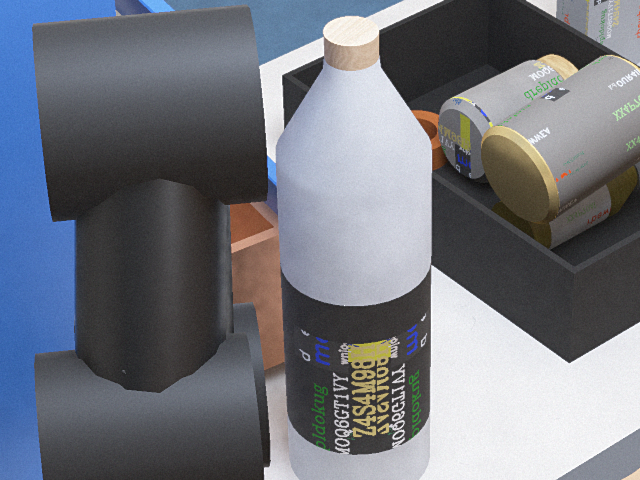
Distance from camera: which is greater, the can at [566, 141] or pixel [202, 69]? the can at [566, 141]
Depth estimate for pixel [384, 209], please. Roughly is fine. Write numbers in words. one hundred twenty-four centimetres
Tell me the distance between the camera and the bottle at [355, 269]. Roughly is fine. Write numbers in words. one hundred twenty-six centimetres
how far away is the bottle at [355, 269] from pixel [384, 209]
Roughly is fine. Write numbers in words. four centimetres
